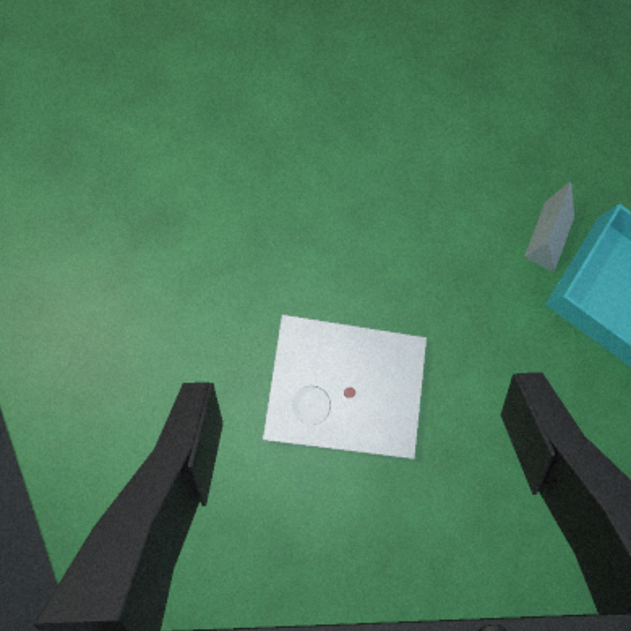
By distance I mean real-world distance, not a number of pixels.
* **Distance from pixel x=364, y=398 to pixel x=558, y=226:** 0.25 m
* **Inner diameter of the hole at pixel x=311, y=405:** 0.04 m
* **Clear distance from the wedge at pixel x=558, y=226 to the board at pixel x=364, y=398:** 0.14 m
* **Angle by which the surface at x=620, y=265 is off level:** 0 deg
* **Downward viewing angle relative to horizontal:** 76 deg
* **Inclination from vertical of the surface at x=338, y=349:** 90 deg
